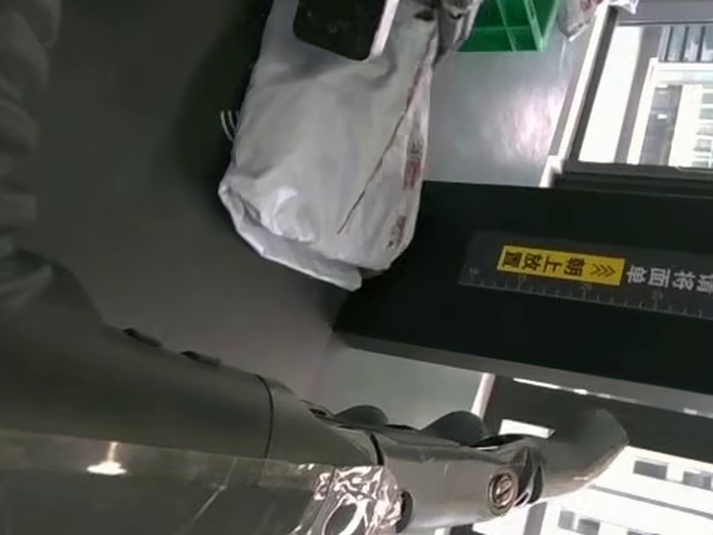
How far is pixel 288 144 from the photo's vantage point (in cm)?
39.2

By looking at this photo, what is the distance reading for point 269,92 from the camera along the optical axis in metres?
0.40

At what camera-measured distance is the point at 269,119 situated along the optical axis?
0.40m

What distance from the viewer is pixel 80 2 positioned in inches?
12.45
